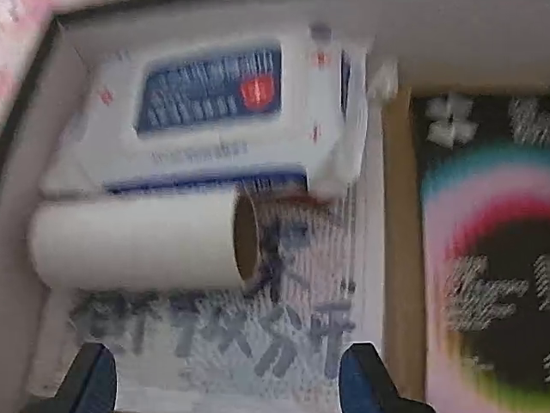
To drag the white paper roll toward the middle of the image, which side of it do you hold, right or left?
right
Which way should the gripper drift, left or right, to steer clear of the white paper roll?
right
